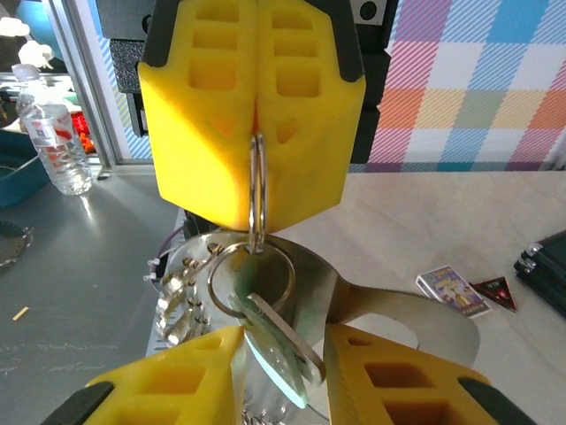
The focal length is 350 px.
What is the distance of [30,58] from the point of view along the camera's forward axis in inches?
37.28

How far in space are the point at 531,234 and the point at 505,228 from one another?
0.146 feet

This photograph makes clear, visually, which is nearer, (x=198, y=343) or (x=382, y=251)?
(x=198, y=343)

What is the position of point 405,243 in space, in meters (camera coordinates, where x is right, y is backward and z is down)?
(0.215, -0.588, 0.049)

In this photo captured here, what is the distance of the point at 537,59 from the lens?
2.186ft

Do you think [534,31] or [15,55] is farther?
[15,55]

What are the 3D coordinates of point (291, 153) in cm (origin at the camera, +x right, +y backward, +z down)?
(0.2, -6.5, -1.1)

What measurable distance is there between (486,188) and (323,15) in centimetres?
75.4

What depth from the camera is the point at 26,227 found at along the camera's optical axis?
58.5 cm

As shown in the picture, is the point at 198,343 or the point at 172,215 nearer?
the point at 198,343

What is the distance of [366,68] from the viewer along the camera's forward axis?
0.128 metres

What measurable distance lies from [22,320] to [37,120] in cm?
30.8

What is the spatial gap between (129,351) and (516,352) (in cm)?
49.3

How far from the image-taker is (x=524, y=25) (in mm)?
623

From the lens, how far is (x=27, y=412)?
0.374 m

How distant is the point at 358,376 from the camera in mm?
65

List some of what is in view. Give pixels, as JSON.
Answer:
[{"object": "round ring", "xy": [251, 276]}, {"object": "thin split ring", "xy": [256, 178]}, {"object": "keys", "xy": [281, 358]}]

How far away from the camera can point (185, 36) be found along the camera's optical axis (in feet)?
0.259
